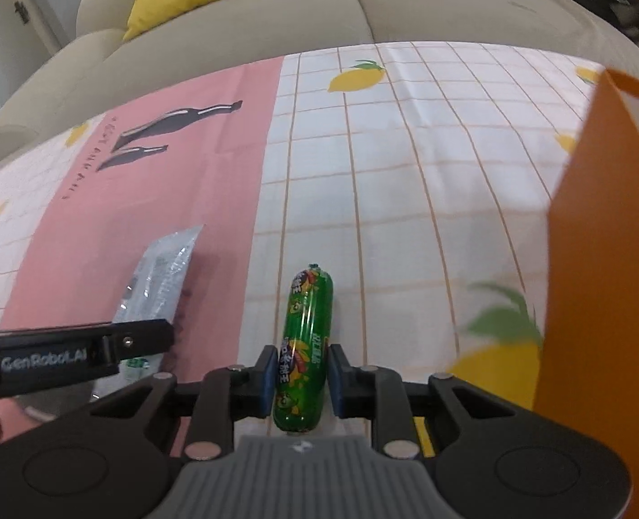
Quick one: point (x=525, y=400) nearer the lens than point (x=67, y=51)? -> Yes
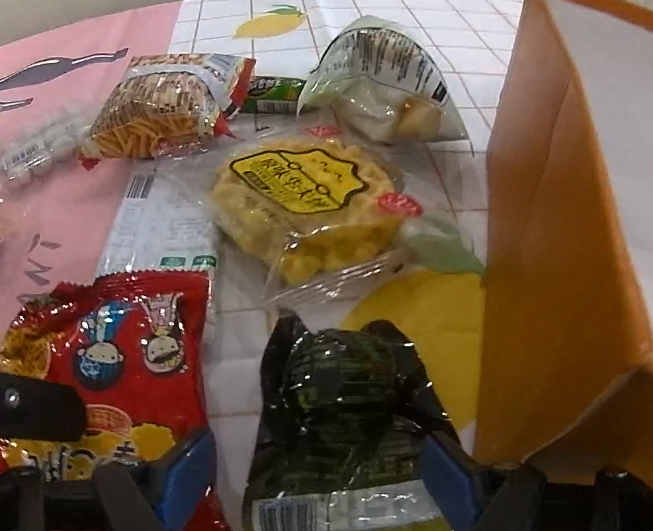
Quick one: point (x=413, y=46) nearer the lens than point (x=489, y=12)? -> Yes
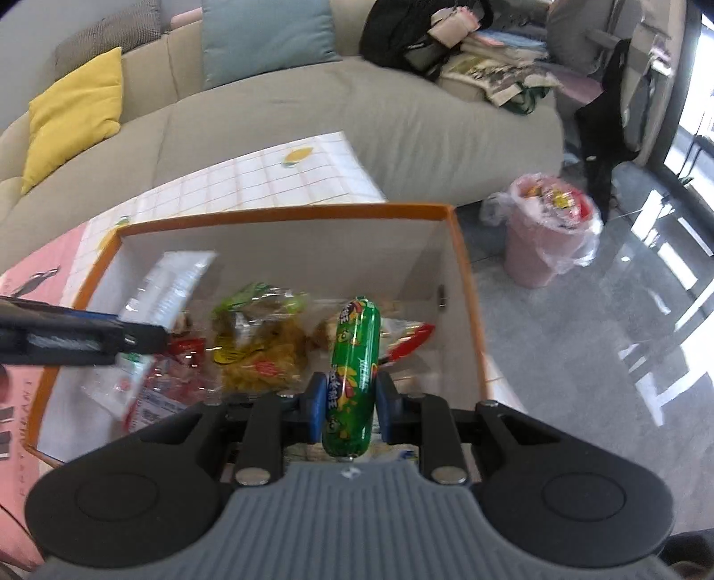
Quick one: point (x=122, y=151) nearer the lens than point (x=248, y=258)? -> No
